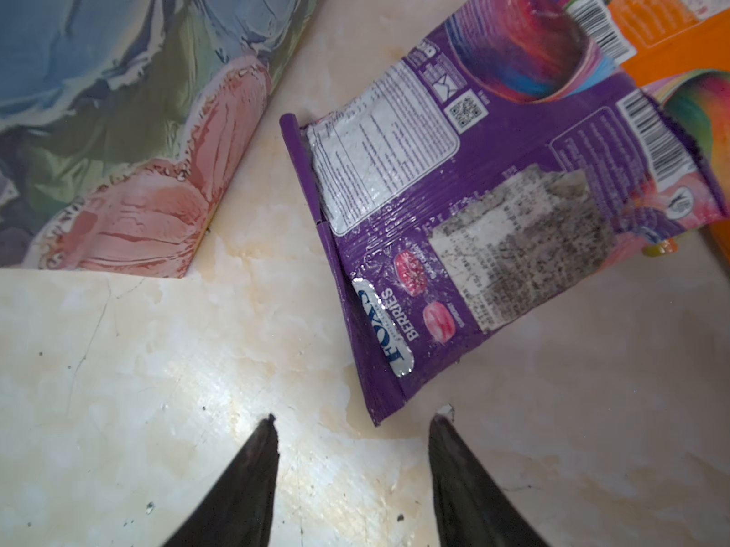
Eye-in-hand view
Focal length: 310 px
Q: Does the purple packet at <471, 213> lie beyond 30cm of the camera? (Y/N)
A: N.
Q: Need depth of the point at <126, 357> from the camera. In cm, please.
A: 15.0cm.
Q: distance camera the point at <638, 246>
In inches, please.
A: 4.9in.
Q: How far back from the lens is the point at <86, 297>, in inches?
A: 6.0in.
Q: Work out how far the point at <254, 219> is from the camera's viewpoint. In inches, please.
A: 6.2in.
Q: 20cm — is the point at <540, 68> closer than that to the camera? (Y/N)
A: Y.
